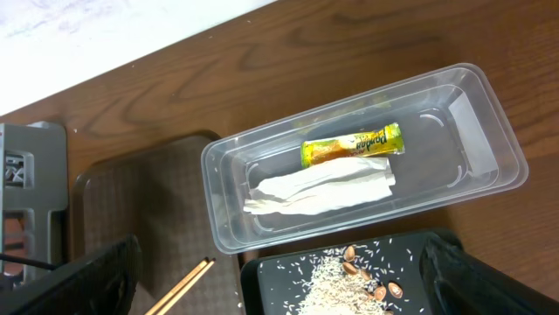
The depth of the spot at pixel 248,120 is 447 mm.
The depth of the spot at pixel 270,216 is 403 mm.
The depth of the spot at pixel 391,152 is 362 mm.
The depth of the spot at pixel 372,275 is 360 mm.
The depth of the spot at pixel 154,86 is 510 mm.
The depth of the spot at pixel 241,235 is 392 mm.
